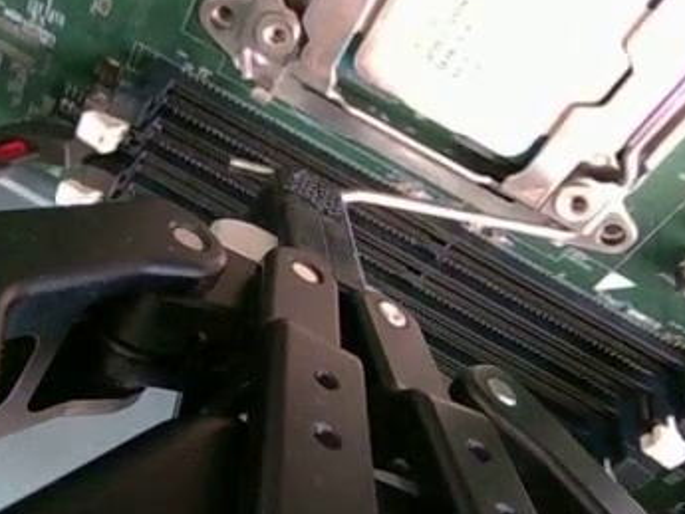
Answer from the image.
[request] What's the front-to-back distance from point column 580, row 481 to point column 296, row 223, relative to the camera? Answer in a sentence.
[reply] The camera's distance to point column 296, row 223 is greater than its distance to point column 580, row 481 by 3.3 cm.
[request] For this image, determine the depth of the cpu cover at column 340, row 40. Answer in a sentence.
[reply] The camera depth at the cpu cover at column 340, row 40 is 15.3 cm.
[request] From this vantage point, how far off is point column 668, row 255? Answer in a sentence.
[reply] Relative to the camera, point column 668, row 255 sits at a depth of 17.6 cm.
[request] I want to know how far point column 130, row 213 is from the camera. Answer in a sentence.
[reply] Relative to the camera, point column 130, row 213 sits at a depth of 11.4 cm.
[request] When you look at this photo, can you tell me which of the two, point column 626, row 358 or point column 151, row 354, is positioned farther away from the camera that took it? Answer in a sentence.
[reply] For point column 626, row 358 versus point column 151, row 354, the deeper object is point column 626, row 358.
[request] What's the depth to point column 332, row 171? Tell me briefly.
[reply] The depth of point column 332, row 171 is 17.5 cm.
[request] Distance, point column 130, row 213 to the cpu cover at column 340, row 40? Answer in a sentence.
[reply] The 3D distance between point column 130, row 213 and the cpu cover at column 340, row 40 comes to 6.1 cm.
